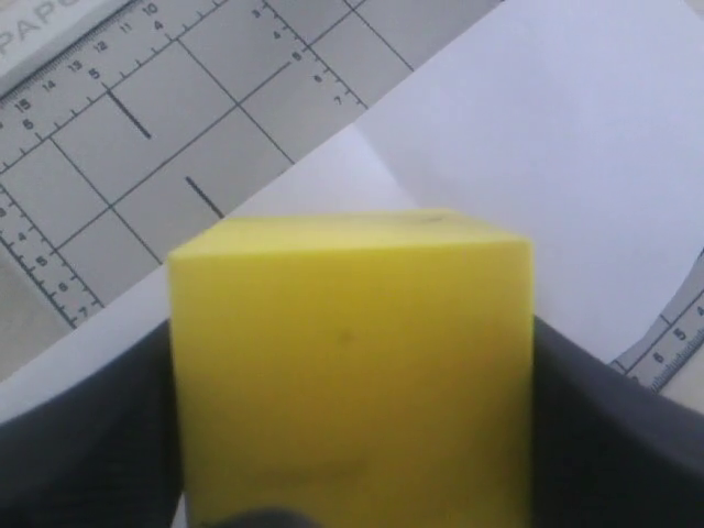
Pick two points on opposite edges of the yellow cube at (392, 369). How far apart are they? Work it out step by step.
Real size ≈ 6.3 cm
Edges: (175, 369), (531, 369)
Size in pixels = 531 - 175 = 356 px
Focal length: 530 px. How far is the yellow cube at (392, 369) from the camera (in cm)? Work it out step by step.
Depth = focal length × real size / size in pixels = 530 × 6.3 / 356 = 9.4 cm
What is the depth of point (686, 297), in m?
0.17
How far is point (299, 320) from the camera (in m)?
0.09
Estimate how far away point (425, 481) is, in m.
0.09
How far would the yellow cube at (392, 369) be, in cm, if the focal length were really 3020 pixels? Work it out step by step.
Depth = focal length × real size / size in pixels = 3020 × 6.3 / 356 = 53.4 cm
